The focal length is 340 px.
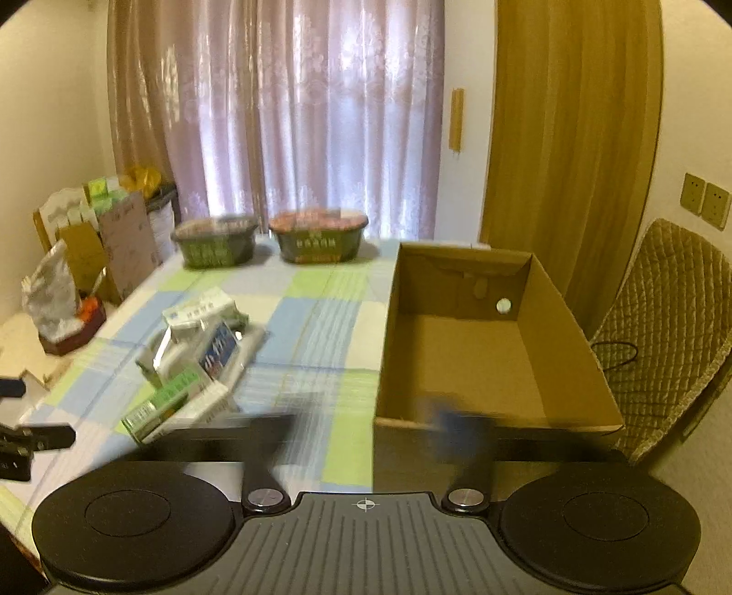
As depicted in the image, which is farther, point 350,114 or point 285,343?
point 350,114

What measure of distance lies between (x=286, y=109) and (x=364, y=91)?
378mm

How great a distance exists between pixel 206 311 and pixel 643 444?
3.188ft

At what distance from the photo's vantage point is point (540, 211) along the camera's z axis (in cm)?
76.0

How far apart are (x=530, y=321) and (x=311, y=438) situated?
362 mm

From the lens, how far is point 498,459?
6.9 centimetres

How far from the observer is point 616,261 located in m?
0.812

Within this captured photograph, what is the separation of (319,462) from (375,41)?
63.95 inches

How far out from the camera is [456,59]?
94.3 centimetres

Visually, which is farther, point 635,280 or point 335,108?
point 335,108

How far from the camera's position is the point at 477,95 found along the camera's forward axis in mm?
753

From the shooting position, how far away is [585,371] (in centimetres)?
29.9

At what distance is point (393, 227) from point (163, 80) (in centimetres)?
151.9

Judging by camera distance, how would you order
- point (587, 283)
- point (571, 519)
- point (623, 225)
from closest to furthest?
point (571, 519), point (623, 225), point (587, 283)

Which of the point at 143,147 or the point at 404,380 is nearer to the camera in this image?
the point at 404,380

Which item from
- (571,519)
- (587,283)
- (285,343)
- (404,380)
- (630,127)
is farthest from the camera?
(587,283)

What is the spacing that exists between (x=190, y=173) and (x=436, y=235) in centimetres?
133.8

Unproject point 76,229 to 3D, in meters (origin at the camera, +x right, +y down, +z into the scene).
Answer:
(-1.108, -0.338, 0.934)

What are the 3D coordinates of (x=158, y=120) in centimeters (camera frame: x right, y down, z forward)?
(-113.0, -108.0, 139.1)

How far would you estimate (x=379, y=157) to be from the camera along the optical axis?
1.507 m

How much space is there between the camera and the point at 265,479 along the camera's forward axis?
62 millimetres

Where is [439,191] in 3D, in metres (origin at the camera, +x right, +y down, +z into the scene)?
(0.341, -0.575, 1.461)

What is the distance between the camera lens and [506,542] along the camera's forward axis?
4.3cm
